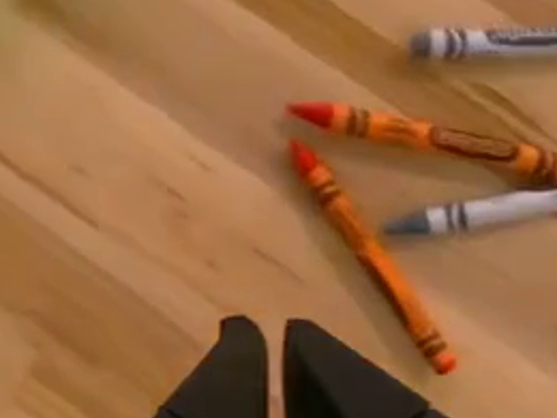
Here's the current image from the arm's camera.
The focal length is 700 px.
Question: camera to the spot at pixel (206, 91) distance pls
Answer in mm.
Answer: 235 millimetres

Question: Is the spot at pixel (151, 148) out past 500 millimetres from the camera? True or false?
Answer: False

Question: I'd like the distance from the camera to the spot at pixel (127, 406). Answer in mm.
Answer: 243 millimetres

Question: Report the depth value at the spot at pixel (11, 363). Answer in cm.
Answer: 24.2 centimetres

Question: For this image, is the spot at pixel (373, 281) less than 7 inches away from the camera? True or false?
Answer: False

